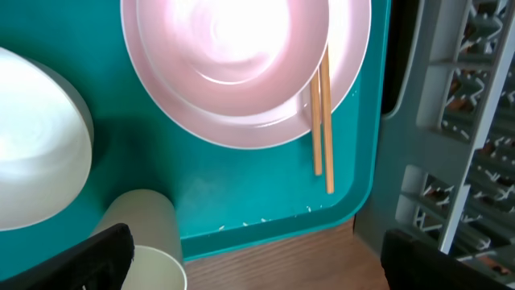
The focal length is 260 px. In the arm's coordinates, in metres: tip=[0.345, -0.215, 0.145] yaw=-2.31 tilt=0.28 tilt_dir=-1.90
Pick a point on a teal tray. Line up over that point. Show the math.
Teal tray: pixel (229, 188)
Where the gripper would land: (216, 135)
Gap right in the image ≈ 0.012 m
Gap up in the image ≈ -0.062 m
Image right, in the arm's axes = (cos(yaw), sin(yaw)) = (cos(-2.31), sin(-2.31)) = (-0.674, -0.739)
Image up, in the arm's axes = (-sin(yaw), cos(yaw)) = (0.739, -0.674)
Move = gap right · image right + gap up · image up = 0.012 · (-0.674, -0.739) + (-0.062) · (0.739, -0.674) = (-0.054, 0.033) m
Goal = tip + move = (0.345, -0.215) + (-0.054, 0.033) = (0.291, -0.182) m
Length of the move = √((-0.054)² + 0.033²) = 0.063 m
Lined up to begin with (within 0.02 m)? 0.063 ≥ 0.02, so no
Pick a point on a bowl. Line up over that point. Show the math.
Bowl: pixel (45, 117)
Where the gripper would land: (216, 135)
Gap right in the image ≈ -0.124 m
Gap up in the image ≈ 0.017 m
Image right, in the arm's axes = (cos(yaw), sin(yaw)) = (cos(-2.31), sin(-2.31)) = (-0.674, -0.739)
Image up, in the arm's axes = (-sin(yaw), cos(yaw)) = (0.739, -0.674)
Move = gap right · image right + gap up · image up = -0.124 · (-0.674, -0.739) + 0.017 · (0.739, -0.674) = (0.096, 0.080) m
Goal = tip + move = (0.345, -0.215) + (0.096, 0.080) = (0.441, -0.135) m
Length of the move = √(0.096² + 0.080²) = 0.125 m
Lined up to begin with (within 0.02 m)? 0.125 ≥ 0.02, so no
